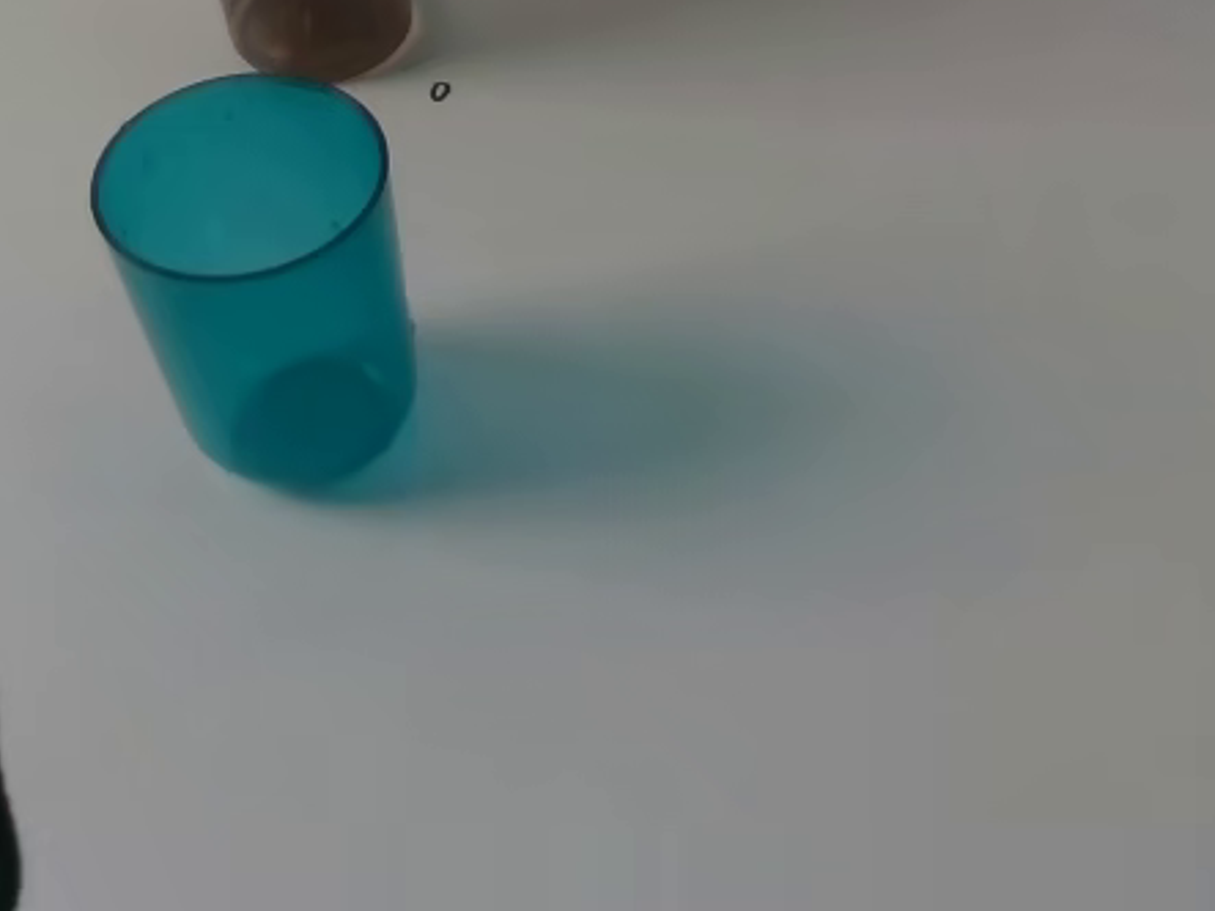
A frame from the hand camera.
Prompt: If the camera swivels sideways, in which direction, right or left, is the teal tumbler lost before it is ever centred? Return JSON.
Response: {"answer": "right"}

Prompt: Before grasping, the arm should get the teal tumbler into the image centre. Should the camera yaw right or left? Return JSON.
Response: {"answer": "left"}

